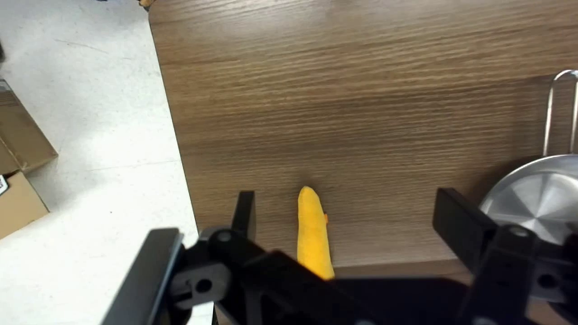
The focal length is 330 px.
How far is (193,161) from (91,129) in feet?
3.067

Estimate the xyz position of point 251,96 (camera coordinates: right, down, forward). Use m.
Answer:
(-0.035, -0.061, 0.299)

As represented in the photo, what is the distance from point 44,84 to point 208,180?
1020 millimetres

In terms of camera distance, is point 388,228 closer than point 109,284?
Yes

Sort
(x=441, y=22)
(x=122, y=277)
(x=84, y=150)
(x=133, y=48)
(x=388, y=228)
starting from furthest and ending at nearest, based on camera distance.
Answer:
(x=122, y=277) > (x=84, y=150) > (x=133, y=48) > (x=388, y=228) > (x=441, y=22)

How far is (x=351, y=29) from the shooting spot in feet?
0.906

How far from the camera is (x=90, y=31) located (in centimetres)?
97.2

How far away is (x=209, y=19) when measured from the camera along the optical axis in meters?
0.283

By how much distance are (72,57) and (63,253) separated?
2.379ft

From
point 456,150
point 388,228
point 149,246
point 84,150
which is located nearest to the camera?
point 149,246

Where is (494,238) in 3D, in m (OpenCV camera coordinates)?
(0.072, 0.026, 0.118)

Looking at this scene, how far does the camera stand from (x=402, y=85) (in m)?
0.286

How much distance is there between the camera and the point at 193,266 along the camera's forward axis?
0.107 metres

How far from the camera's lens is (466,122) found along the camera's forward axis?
292 millimetres

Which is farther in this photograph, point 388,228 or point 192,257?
point 388,228

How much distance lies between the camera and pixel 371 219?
0.327m

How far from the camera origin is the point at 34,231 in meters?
1.222

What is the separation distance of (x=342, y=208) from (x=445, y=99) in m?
0.135

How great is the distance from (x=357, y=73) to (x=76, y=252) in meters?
1.340

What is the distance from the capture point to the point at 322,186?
32.0 cm

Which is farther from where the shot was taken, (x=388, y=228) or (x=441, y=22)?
(x=388, y=228)

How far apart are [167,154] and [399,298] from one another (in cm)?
107.5

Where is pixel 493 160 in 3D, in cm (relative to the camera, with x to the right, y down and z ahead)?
(18.4, -0.4, 30.0)
